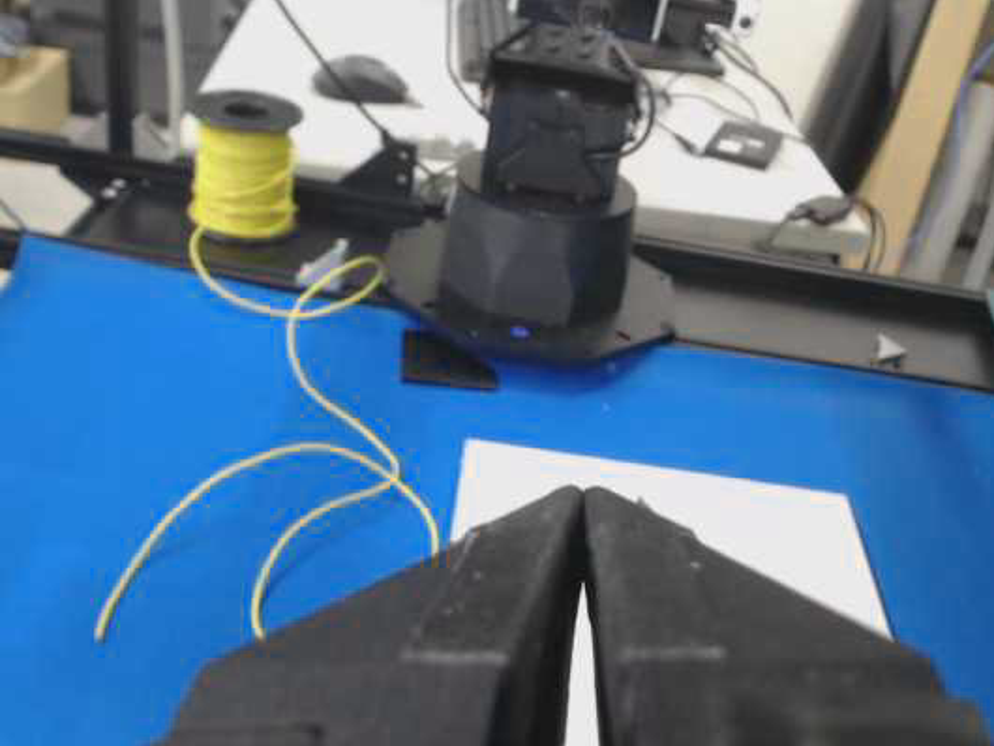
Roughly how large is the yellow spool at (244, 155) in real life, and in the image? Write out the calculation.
Actual size ≈ 10.8 cm
Edges: (240, 240), (248, 91)
Size in pixels = √((248 − 240)² + (240 − 91)²) = 149 px
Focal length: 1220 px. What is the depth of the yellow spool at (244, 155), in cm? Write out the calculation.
Distance = focal length × actual size / size in pixels = 1220 × 10.8 / 149 = 88.4 cm
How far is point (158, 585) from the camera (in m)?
0.56
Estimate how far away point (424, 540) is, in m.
0.62
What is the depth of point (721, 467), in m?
0.74
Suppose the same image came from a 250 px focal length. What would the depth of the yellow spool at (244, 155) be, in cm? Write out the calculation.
Distance = focal length × actual size / size in pixels = 250 × 10.8 / 149 = 18.1 cm
